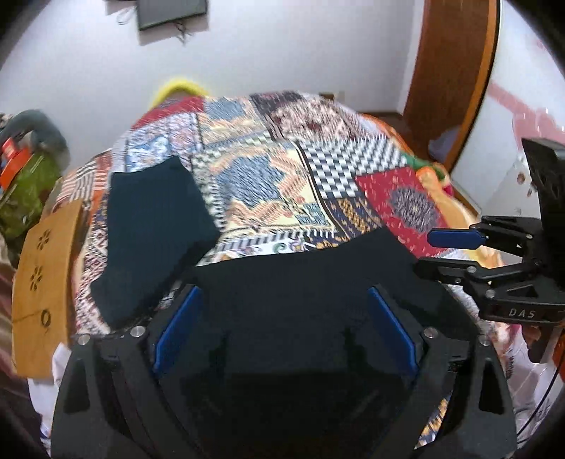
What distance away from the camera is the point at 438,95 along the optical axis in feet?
4.388

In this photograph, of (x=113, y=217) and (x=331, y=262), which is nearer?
(x=331, y=262)

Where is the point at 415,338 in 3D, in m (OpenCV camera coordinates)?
(0.050, 0.042, 0.064)

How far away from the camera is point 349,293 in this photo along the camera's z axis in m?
0.195

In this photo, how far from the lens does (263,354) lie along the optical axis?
15.8 cm

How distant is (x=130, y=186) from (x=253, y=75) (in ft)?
3.985

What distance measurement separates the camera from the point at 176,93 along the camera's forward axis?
102.4cm

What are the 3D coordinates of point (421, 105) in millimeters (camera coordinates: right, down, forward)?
(1362, -1209, 1579)

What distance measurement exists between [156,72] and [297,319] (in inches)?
55.98

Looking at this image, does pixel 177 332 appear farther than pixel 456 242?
No

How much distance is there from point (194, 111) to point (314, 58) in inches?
47.87

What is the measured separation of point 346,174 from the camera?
39.4 cm

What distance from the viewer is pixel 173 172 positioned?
1.324 ft

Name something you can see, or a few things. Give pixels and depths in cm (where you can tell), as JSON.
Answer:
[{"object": "patchwork quilt", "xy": [268, 170], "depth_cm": 35.2}, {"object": "dark teal folded garment", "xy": [151, 229], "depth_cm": 31.4}, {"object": "wooden door", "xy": [451, 70]}, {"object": "brown perforated board", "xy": [46, 275]}, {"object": "green bag", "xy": [25, 190]}]

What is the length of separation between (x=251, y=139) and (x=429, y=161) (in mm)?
1604

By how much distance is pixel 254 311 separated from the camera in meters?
0.182

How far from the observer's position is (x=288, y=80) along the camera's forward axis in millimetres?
1287

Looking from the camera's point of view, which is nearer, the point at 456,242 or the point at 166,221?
the point at 456,242
